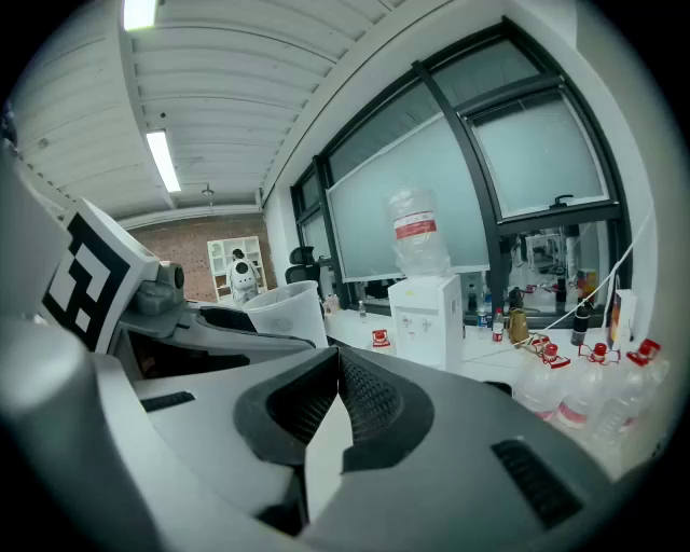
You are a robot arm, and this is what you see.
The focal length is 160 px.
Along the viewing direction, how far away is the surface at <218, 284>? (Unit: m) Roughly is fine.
Approx. 2.59 metres
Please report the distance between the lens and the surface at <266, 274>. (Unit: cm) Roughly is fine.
Approx. 320 centimetres
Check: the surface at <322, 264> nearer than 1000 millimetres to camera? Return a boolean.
False
